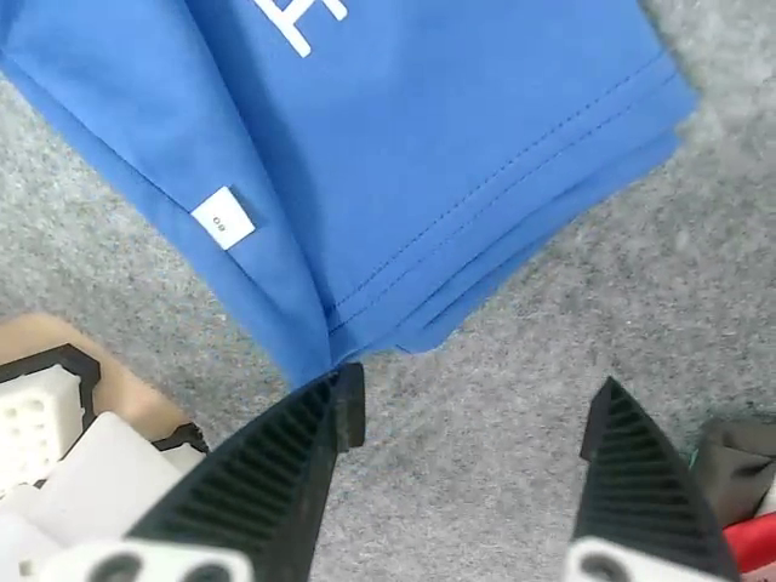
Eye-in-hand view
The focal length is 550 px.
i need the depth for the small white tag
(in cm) approximately 17.5 centimetres
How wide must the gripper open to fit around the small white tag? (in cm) approximately 1.7 centimetres
